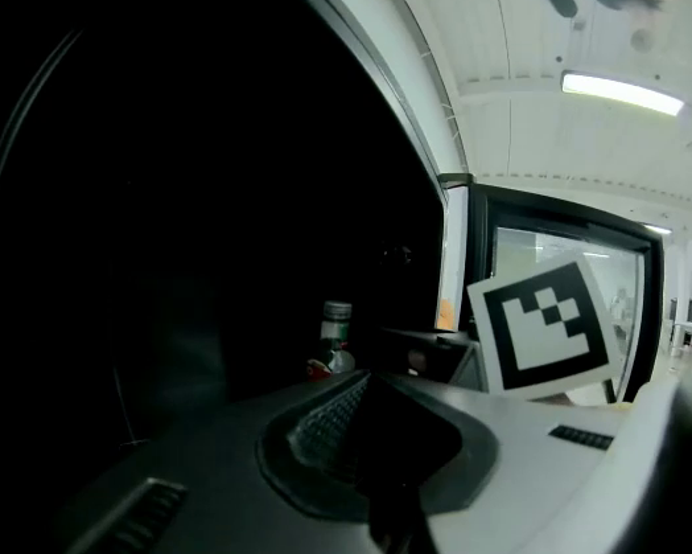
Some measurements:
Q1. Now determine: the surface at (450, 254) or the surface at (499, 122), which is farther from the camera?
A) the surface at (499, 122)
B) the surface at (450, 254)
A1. A) the surface at (499, 122)

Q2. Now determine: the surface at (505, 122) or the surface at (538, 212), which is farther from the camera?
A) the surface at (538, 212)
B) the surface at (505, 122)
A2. B) the surface at (505, 122)

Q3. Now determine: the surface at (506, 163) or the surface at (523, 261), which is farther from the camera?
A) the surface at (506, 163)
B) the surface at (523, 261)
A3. A) the surface at (506, 163)

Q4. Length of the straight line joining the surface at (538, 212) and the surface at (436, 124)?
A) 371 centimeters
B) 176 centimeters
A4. B) 176 centimeters

